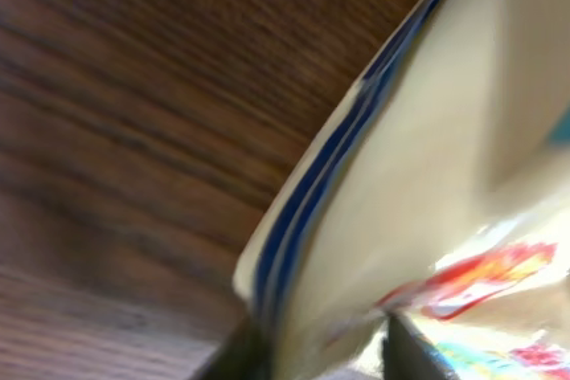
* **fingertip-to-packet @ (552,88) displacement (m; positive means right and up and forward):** (0.045, 0.052, 0.012)
